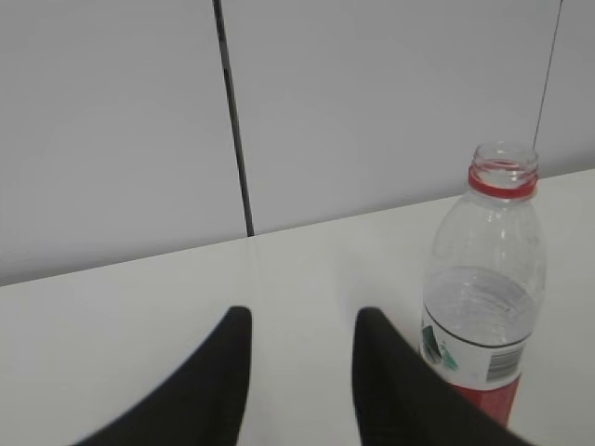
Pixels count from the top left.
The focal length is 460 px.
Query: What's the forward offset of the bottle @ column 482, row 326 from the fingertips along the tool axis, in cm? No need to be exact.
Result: 10 centimeters
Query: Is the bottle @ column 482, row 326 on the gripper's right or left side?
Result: right
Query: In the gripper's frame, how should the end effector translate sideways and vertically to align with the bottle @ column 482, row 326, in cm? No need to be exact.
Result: 9 centimeters right, 7 centimeters down
